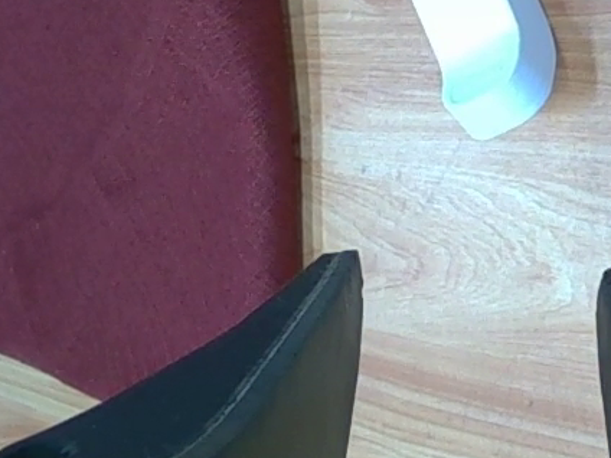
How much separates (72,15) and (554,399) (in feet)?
0.84

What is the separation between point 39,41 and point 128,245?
100mm

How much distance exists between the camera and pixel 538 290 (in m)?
0.29

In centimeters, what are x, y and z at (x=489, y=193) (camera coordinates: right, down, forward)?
(5.9, -1.1, 29.0)

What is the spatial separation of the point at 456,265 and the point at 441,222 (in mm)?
15

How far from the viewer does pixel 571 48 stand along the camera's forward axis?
259mm

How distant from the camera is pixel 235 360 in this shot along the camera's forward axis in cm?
10.1

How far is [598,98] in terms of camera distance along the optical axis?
0.843 feet

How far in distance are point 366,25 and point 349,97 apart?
0.086 ft

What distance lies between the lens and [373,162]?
32.0 centimetres

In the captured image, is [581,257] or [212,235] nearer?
[581,257]

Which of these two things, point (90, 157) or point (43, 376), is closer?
point (90, 157)

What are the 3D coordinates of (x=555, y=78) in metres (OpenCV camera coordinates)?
(0.074, -0.044, 0.265)

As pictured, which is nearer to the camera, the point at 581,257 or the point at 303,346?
the point at 303,346

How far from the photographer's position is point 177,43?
35.9 centimetres

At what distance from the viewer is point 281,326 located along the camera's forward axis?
4.38 inches

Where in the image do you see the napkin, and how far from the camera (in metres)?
(67,59), 0.420 metres

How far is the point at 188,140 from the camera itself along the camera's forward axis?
14.63 inches
